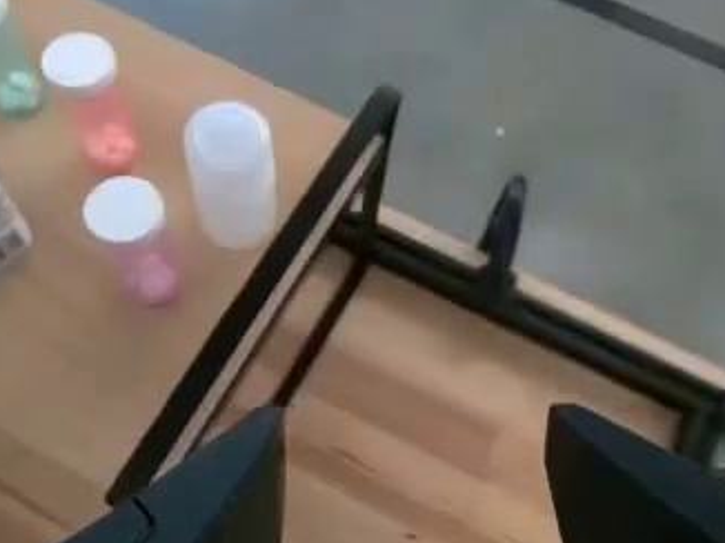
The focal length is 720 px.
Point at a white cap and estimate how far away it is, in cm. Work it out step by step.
Location: (81, 56)
Opposite edges: (41, 62), (116, 62)
Size in pixels = 116 - 41 = 75 px
Real size ≈ 2.8 cm
Depth = focal length · real size / size in pixels = 720 · 2.8 / 75 = 26.9 cm
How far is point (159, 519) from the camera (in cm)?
6.9
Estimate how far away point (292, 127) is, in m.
0.339
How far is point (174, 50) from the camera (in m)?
0.350
